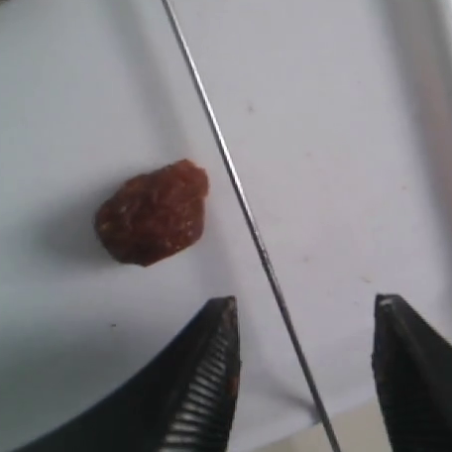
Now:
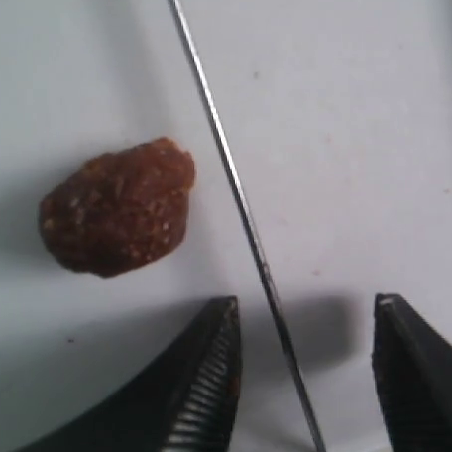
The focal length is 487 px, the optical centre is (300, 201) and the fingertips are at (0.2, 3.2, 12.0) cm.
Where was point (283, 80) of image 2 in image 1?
[272, 108]
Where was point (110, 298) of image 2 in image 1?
[148, 285]
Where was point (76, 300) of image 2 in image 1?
[121, 290]
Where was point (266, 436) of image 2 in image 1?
[272, 395]
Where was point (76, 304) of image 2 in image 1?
[121, 293]
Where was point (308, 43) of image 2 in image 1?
[289, 78]
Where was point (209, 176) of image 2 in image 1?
[218, 186]
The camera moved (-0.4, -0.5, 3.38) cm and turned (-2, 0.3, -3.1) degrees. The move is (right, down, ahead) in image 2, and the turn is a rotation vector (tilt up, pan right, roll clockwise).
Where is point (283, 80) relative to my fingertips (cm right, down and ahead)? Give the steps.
Match in image 1: (272, 108)
Lens distortion: small
Corrected for the turn = (272, 108) rotated by (2, -0.3, 3.1) degrees = (275, 89)
Shift in y = 89 - 80 = 9 px, too small to triangulate
Depth by eye ≈ 10.7 cm
Right of the camera = (x - centre x) × depth / focal length = (283 - 300) × 10.7 / 487 = -0.4 cm
Down from the camera = (y - centre y) × depth / focal length = (80 - 201) × 10.7 / 487 = -2.7 cm
From the fingertips = (right, down, depth) - fingertips = (-0.4, -2.7, 10.7) - (0.2, 3.2, 12.0) = (-0.6, -5.9, -1.3) cm
Between the fingers? no
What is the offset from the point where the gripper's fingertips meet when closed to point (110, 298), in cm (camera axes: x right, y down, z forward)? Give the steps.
Match in image 1: (148, 285)
Lens distortion: small
Corrected for the turn = (148, 285) rotated by (2, -0.3, 3.1) degrees = (142, 259)
Shift in y = 259 - 298 = -39 px
Pixels from centre = 259 - 201 = 58 px
Depth = (focal length × move down - pixels from centre × move ahead) / shift = (487 × (-0.5) - 58 × 3.38) / (-39) = (-243.5 - 196.04) / (-39) = -439.54 / (-39) = 11.3 cm
Right of the camera = (x - centre x) × depth / focal length = (110 - 300) × 11.3 / 487 = -4.4 cm
Down from the camera = (y - centre y) × depth / focal length = (298 - 201) × 11.3 / 487 = 2.3 cm
From the fingertips = (right, down, depth) - fingertips = (-4.4, 2.3, 11.3) - (0.2, 3.2, 12.0) = (-4.6, -0.9, -0.7) cm
Between the fingers? maybe
